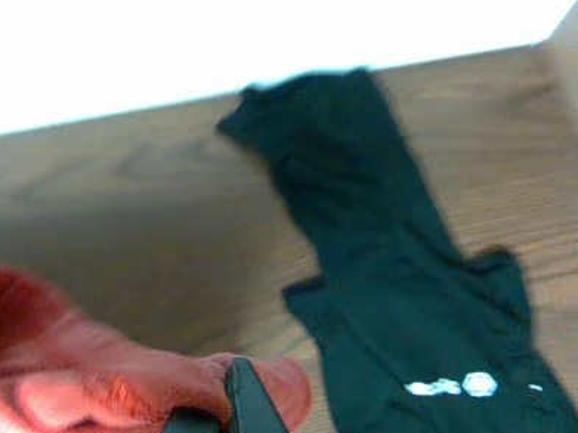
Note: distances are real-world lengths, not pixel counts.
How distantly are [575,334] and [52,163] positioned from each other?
0.628m

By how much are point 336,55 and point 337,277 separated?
27.6cm

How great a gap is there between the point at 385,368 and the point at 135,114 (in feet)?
1.425

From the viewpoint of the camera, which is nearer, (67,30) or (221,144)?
(67,30)

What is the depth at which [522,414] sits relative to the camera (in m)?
0.482

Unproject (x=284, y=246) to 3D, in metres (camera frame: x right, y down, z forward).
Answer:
(-0.007, 0.034, 0.558)

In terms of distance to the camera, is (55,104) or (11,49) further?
(55,104)

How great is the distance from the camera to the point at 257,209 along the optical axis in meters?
0.575

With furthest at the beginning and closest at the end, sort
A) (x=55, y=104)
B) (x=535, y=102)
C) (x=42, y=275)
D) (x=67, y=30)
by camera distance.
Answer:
1. (x=535, y=102)
2. (x=55, y=104)
3. (x=42, y=275)
4. (x=67, y=30)

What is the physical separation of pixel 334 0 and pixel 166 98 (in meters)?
0.238

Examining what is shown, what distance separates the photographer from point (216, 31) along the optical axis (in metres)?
0.525

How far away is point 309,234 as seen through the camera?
1.834 ft

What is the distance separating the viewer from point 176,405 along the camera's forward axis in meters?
0.072

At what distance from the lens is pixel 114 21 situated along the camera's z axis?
0.479m

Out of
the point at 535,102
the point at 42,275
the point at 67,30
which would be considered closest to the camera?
the point at 67,30

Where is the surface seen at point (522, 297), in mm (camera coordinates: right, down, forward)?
(236, 84, 529)

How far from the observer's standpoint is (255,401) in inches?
2.90

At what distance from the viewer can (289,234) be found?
0.564 m

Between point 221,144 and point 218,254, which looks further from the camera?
point 221,144

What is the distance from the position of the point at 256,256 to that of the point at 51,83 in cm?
31.9

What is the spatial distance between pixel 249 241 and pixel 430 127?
10.43 inches

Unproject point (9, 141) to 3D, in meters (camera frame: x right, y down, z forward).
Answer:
(-0.377, -0.103, 0.601)

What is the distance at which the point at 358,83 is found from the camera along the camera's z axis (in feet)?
2.036
